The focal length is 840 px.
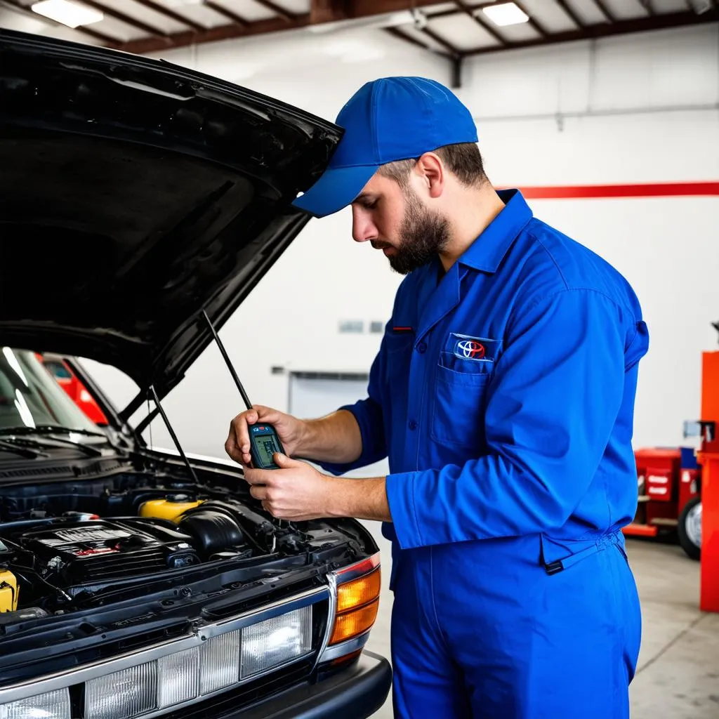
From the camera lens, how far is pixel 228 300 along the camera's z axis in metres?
2.37

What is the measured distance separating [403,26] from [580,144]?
2245 millimetres

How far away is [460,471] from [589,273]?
392 millimetres

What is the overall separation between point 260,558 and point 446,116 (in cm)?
96

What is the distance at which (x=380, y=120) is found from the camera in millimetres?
1420

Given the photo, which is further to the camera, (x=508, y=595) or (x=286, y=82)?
(x=286, y=82)

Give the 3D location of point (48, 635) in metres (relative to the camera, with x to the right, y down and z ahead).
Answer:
(-0.50, 0.45, 1.37)

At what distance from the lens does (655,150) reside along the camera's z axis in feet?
24.9

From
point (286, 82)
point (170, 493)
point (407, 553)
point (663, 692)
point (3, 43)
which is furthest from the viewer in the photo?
point (286, 82)

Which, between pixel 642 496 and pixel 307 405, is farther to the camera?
pixel 307 405

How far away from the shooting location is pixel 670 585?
481 cm

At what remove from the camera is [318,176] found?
1896 millimetres

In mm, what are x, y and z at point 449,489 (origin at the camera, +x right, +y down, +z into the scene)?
(145, 209, 1360)

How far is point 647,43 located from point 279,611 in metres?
7.55

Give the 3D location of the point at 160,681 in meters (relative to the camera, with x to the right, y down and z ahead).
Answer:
(-0.35, 0.56, 1.48)

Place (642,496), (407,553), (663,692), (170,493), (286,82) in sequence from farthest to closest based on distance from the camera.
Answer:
(286,82), (642,496), (663,692), (170,493), (407,553)

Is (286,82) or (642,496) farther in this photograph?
(286,82)

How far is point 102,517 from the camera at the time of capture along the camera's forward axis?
2.11m

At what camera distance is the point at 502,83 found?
333 inches

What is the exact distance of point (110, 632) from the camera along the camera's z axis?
1415mm

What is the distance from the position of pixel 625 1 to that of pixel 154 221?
6769 mm

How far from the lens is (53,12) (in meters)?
8.51

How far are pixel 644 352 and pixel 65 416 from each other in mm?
1900
